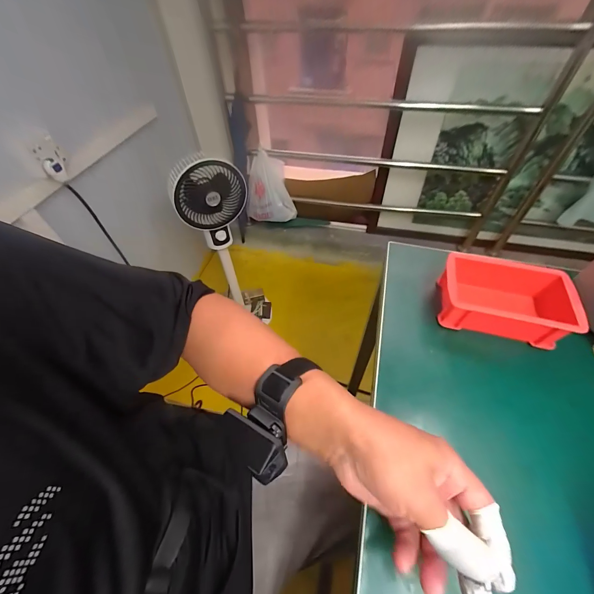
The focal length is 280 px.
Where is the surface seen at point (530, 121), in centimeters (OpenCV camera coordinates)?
(81.7, -61.5, 98.5)

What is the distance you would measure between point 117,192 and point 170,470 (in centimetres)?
115.1

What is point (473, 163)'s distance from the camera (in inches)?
45.20

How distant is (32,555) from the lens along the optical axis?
170 mm

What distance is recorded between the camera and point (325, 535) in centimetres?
39.4

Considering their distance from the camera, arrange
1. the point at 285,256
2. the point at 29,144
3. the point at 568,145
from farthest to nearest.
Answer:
1. the point at 285,256
2. the point at 568,145
3. the point at 29,144

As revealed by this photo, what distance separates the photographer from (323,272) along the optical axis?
165.2 cm

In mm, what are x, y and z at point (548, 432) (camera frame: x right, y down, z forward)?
(324, 174, 362)

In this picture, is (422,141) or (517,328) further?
(422,141)

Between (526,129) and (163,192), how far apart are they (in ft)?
4.606

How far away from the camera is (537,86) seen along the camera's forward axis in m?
0.904

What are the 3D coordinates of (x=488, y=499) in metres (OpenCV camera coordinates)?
(0.143, 0.151, 0.209)

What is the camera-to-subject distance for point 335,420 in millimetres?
221

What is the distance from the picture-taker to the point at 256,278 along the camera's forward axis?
5.858 ft

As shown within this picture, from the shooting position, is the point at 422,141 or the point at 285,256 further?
the point at 285,256

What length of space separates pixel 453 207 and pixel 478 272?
107.9 centimetres

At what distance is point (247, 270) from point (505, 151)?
4.537 ft

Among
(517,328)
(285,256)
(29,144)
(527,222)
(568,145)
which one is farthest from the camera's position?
(285,256)

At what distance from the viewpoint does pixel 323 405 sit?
0.750 feet

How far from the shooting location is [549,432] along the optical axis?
362 mm

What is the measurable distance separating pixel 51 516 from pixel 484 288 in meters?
0.520

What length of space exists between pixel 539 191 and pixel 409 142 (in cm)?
53.9

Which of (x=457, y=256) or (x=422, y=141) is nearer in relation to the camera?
(x=457, y=256)
